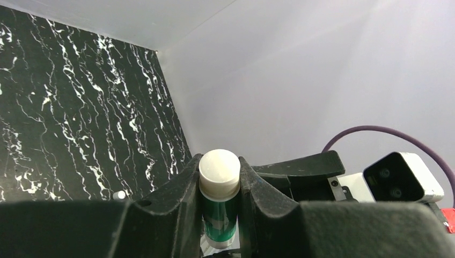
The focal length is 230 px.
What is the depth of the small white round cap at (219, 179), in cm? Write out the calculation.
Actual size ≈ 2.1 cm
Edges: (219, 149), (219, 199)
Size in the image = 199 − 149 = 50 px
Depth = focal length × actual size ÷ size in the image = 230 × 2.1 ÷ 50 = 9.7 cm
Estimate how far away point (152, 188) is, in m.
0.672
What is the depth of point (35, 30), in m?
0.520
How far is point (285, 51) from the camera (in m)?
0.739
